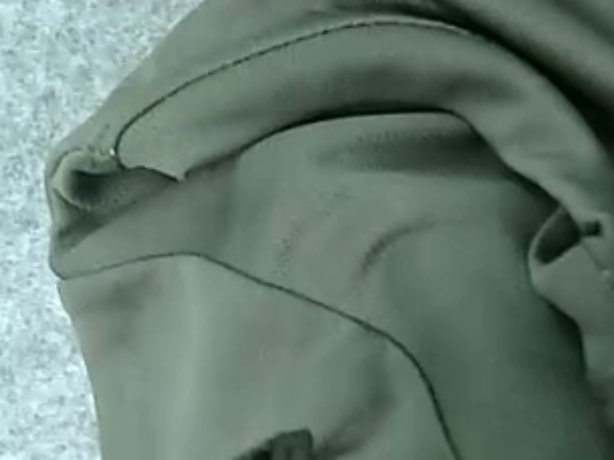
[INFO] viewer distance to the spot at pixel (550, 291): 14.8 centimetres
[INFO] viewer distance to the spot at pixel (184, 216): 19.2 centimetres
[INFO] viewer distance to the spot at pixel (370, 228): 16.7 centimetres
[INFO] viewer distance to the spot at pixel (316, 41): 18.0 centimetres
